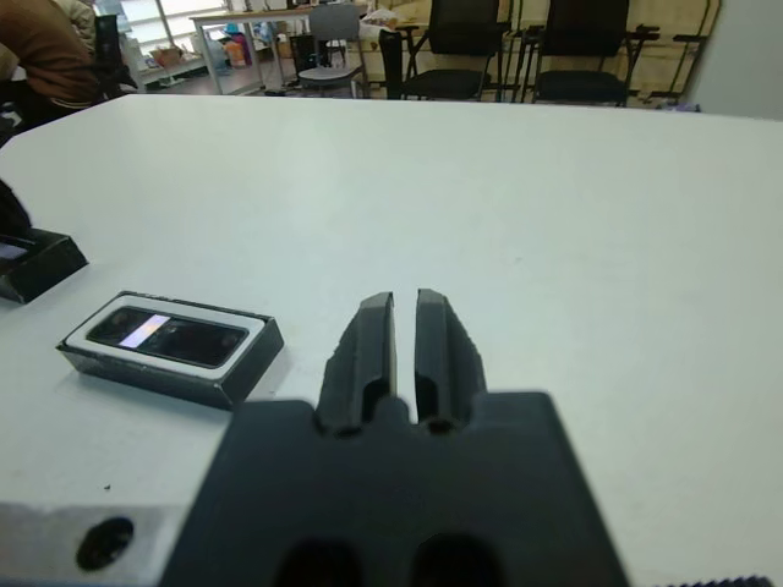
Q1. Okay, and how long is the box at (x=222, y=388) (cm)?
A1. 11.0 cm

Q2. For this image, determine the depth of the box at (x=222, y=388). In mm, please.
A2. 169 mm

